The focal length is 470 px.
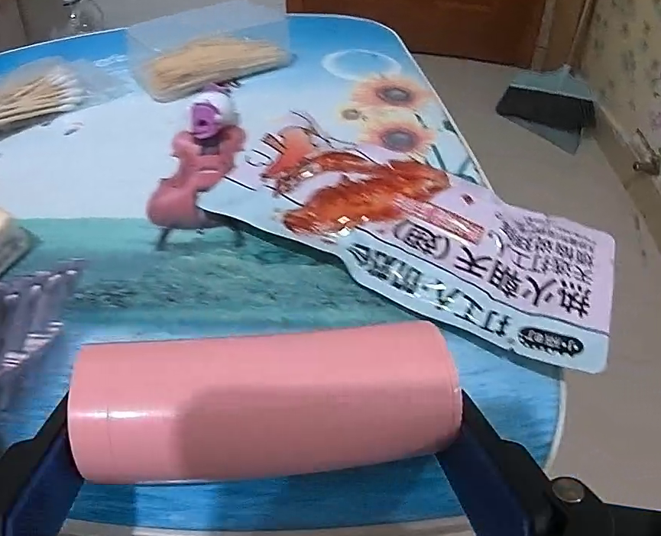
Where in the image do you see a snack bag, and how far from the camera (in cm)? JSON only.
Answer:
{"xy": [426, 237], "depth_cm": 16.7}

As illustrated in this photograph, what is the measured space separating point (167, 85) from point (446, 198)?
169 millimetres

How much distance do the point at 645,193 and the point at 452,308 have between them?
123.1 cm

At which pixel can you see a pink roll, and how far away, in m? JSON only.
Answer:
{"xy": [264, 404], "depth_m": 0.093}

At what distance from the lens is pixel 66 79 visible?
229 millimetres

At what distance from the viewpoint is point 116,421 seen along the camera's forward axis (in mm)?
86

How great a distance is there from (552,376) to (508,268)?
0.04 meters

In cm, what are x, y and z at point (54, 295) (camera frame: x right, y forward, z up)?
(-9.8, 14.7, -1.0)

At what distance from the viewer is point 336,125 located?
8.95 inches

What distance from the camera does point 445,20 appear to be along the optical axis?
1.43m

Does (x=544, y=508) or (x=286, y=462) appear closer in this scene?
(x=544, y=508)

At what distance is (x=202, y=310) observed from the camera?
0.488ft

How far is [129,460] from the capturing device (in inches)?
3.38

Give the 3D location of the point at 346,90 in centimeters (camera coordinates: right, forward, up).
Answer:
(1.1, 25.5, 10.1)

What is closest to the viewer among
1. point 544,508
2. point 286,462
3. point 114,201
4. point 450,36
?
point 544,508

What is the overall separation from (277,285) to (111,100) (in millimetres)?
173

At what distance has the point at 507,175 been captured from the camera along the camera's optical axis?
1127 millimetres

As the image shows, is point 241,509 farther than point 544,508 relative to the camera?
Yes

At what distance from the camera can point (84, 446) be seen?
0.273 feet
